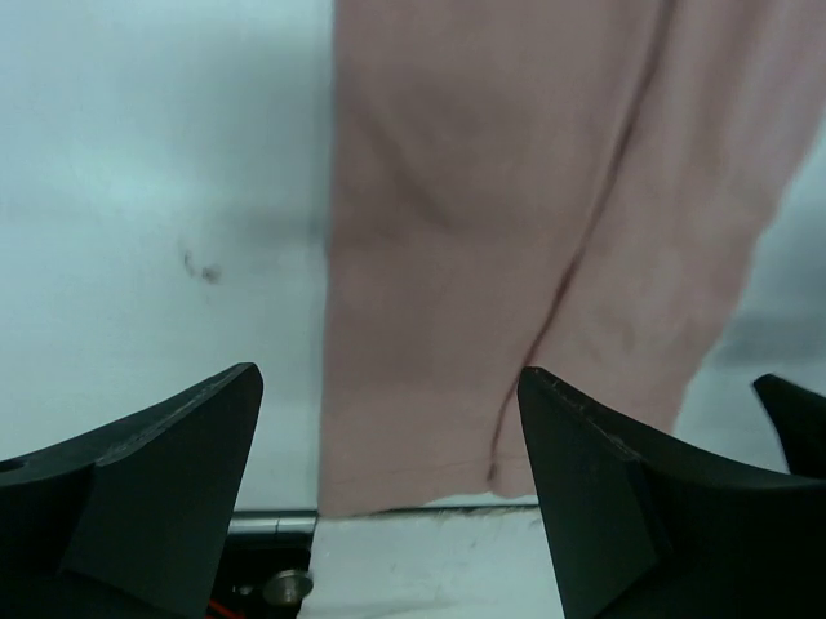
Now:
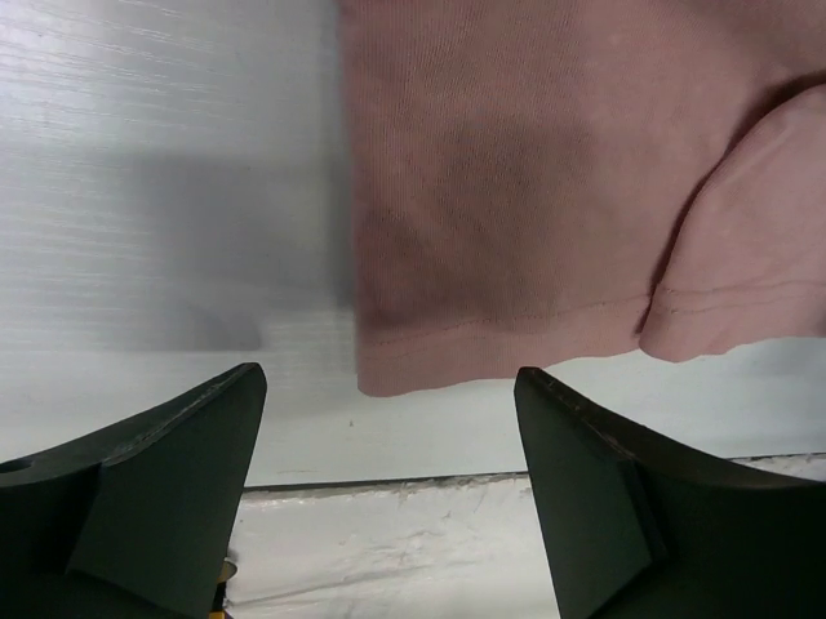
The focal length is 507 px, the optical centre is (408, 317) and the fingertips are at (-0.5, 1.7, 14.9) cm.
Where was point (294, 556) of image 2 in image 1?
[357, 580]
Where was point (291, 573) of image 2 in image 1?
[352, 599]
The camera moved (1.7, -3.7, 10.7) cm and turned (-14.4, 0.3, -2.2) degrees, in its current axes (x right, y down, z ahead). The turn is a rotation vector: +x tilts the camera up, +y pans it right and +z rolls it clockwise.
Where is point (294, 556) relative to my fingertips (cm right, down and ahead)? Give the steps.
In image 1: (357, 580)
Lens distortion: small
Corrected for the turn = (357, 580) rotated by (14.4, -0.3, 2.2) degrees = (352, 432)
Disparity in y = 432 - 556 = -124 px
Pixels from centre = 432 - 317 = 115 px
Depth = (focal length × move down - pixels from centre × move ahead) / disparity = (507 × (-3.7) - 115 × 10.7) / (-124) = (-1875.9 - 1230.5) / (-124) = -3106.4 / (-124) = 25.1 cm
Right of the camera ≈ -5.7 cm
Down from the camera ≈ 12.0 cm
From the fingertips = (right, down, depth) - fingertips = (-5.7, 12.0, 25.1) - (-0.5, 1.7, 14.9) = (-5.2, 10.3, 10.2) cm
Would closing now pinch that exact spot? no
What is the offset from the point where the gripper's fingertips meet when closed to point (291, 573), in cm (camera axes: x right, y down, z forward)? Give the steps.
In image 1: (352, 599)
Lens distortion: small
Corrected for the turn = (352, 599) rotated by (14.4, -0.3, 2.2) degrees = (347, 448)
Disparity in y = 448 - 573 = -125 px
Pixels from centre = 448 - 317 = 131 px
Depth = (focal length × move down - pixels from centre × move ahead) / disparity = (507 × (-3.7) - 131 × 10.7) / (-125) = (-1875.9 - 1401.7) / (-125) = -3277.6 / (-125) = 26.2 cm
Right of the camera ≈ -6.1 cm
Down from the camera ≈ 13.4 cm
From the fingertips = (right, down, depth) - fingertips = (-6.1, 13.4, 26.2) - (-0.5, 1.7, 14.9) = (-5.6, 11.7, 11.3) cm
Would closing now pinch that exact spot? no
